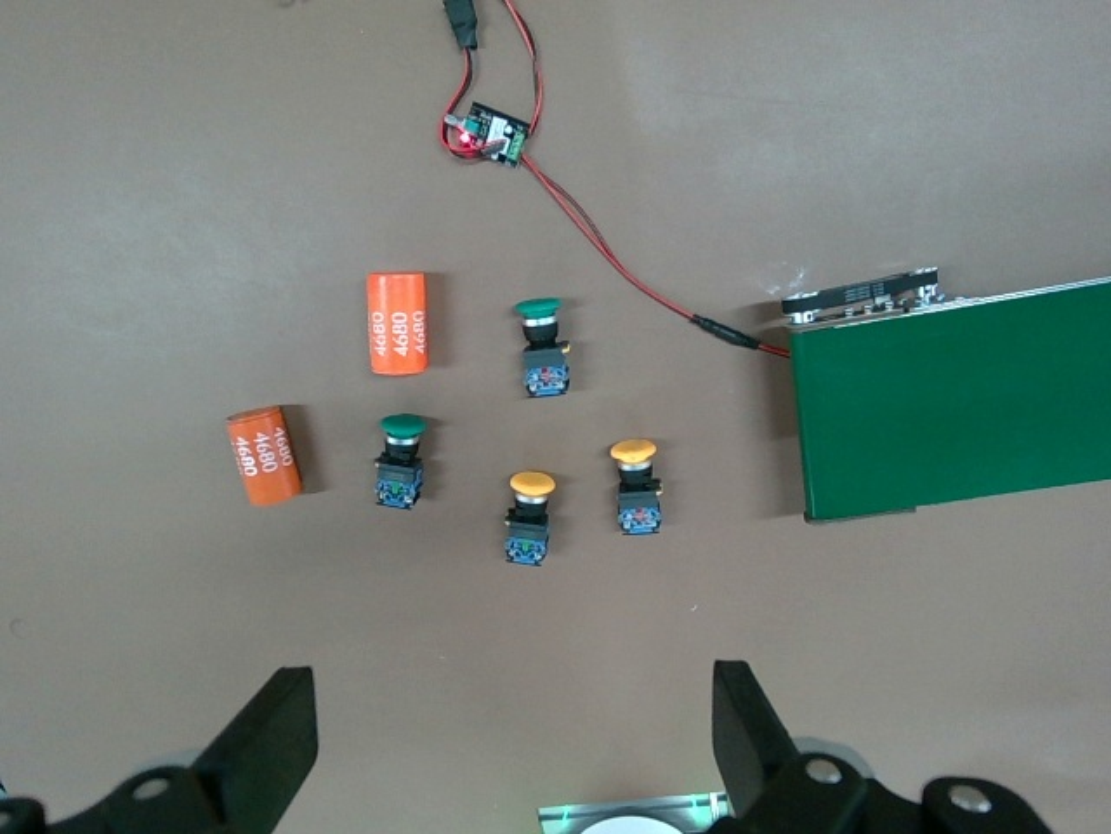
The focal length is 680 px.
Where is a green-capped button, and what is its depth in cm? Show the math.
Position in the image: (403, 426)
Endpoints: (381, 426), (426, 426)
Size in the image = 426 - 381 = 45 px
Physical size ~ 3.8 cm
Depth = focal length * physical size / size in the image = 680 * 3.8 / 45 = 57.4 cm
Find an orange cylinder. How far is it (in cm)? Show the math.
Position in the image: (256, 433)
Endpoints: (252, 411), (277, 501)
Size in the image = sqrt((277 - 252)**2 + (501 - 411)**2) = 93 px
Physical size ~ 8.1 cm
Depth = focal length * physical size / size in the image = 680 * 8.1 / 93 = 59.2 cm
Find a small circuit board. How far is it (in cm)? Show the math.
Position in the image: (488, 125)
Endpoints: (464, 123), (524, 147)
Size in the image = sqrt((524 - 464)**2 + (147 - 123)**2) = 65 px
Physical size ~ 5.1 cm
Depth = focal length * physical size / size in the image = 680 * 5.1 / 65 = 53.4 cm
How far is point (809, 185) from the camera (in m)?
0.529
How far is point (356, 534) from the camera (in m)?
0.633
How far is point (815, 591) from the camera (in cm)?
61.4
